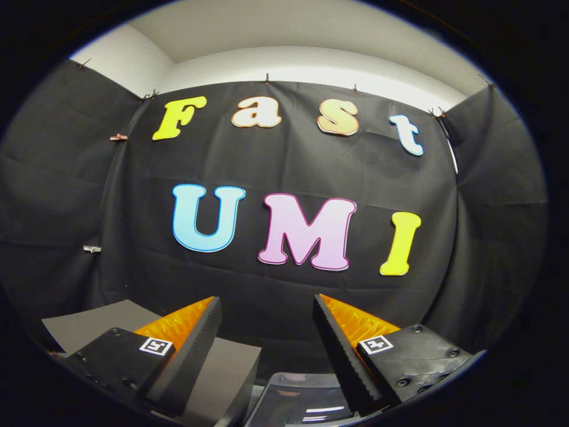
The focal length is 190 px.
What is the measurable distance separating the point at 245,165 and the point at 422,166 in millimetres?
878

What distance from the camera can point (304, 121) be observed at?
0.78m

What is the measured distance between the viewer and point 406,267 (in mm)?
718

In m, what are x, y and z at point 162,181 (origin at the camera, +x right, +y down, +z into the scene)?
(-0.577, -0.181, 0.766)

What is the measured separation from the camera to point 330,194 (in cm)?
75.4

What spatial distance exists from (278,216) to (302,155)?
0.31m

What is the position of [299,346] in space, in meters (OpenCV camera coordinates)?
(0.089, 0.731, 0.696)

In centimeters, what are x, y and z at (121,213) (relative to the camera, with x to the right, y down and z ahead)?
(-87.5, -0.3, 75.2)

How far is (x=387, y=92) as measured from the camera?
805 mm

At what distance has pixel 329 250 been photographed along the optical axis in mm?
736

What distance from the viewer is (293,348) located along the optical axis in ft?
2.28

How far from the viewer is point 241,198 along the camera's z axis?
76.1 centimetres

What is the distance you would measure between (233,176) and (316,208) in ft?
1.23

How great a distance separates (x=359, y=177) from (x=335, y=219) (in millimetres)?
236

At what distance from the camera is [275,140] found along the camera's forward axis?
0.78 metres

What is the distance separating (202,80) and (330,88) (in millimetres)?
789

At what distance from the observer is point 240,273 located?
0.74m

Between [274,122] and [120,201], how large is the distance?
0.94 m
